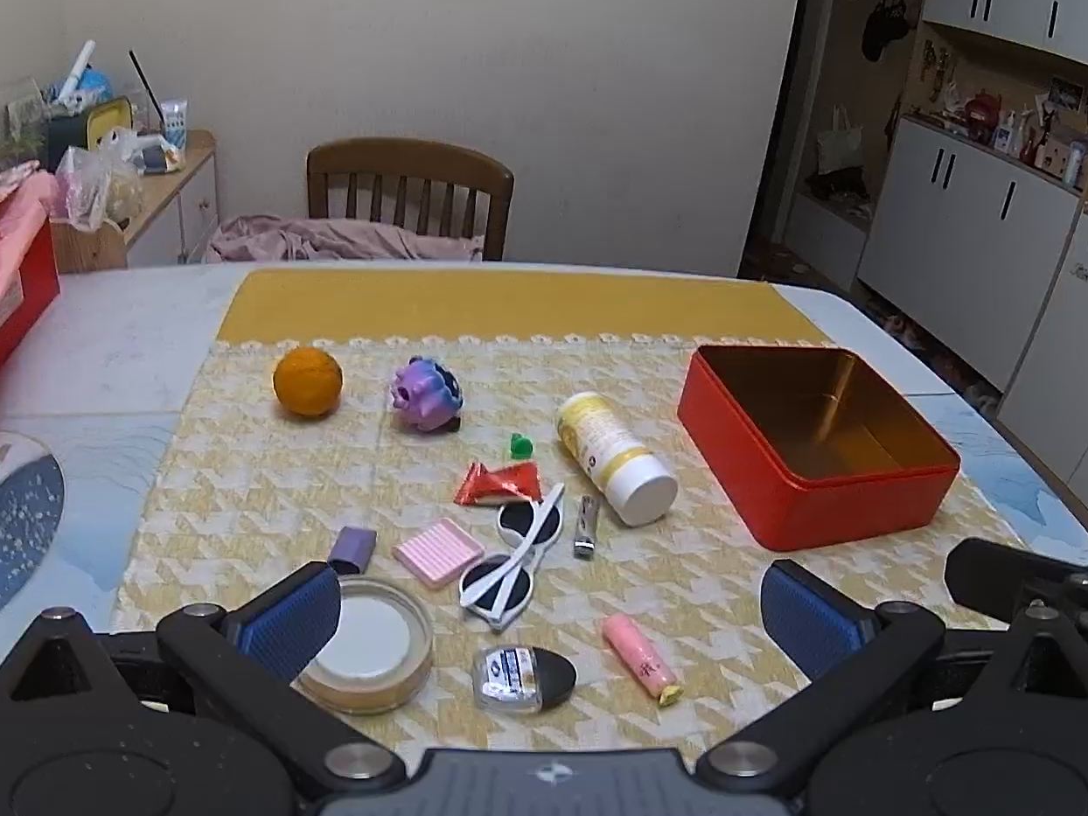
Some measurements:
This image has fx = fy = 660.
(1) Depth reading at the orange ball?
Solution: About 47.5 centimetres from the camera.
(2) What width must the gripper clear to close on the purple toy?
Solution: Probably around 5.4 centimetres.
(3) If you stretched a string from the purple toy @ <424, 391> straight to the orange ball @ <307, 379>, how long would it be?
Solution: That's roughly 9.2 centimetres.
